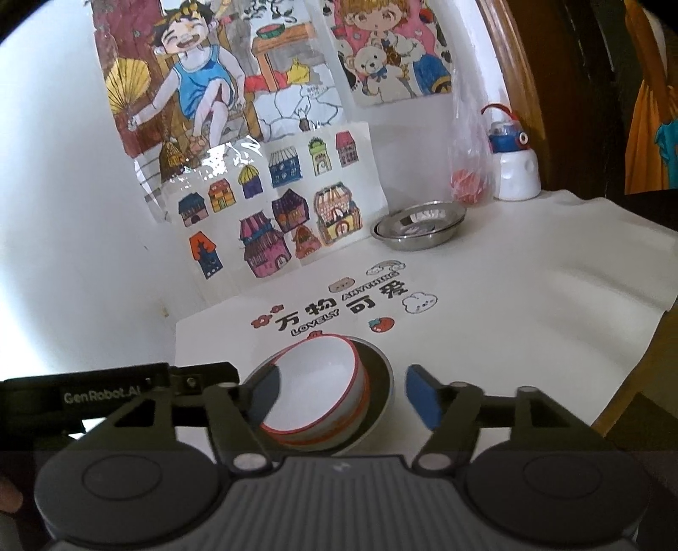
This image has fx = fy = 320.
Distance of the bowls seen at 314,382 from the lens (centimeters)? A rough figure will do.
approximately 24 centimeters
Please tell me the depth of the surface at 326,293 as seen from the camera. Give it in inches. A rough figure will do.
approximately 18 inches
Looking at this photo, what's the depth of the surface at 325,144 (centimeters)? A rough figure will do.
approximately 51 centimeters
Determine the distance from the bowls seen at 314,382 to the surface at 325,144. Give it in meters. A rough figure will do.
approximately 0.43 meters
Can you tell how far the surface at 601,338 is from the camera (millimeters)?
approximately 212 millimeters
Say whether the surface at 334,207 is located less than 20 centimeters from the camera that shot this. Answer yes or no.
no
